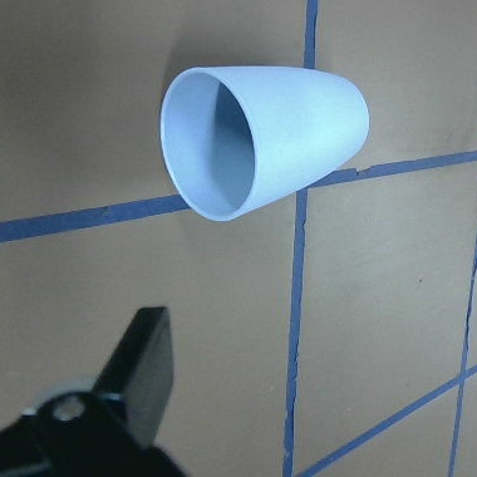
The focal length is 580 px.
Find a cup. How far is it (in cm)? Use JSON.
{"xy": [216, 128], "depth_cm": 33.6}
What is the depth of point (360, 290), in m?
0.46
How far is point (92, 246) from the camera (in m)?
0.31
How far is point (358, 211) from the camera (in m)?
0.45
